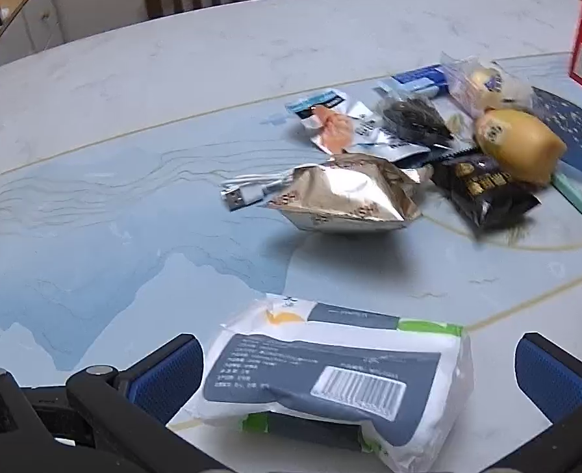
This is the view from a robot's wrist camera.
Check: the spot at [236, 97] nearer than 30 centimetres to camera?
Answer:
no
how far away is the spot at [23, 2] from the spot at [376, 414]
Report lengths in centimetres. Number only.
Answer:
102.8
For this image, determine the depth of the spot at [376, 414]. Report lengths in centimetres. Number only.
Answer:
16.0
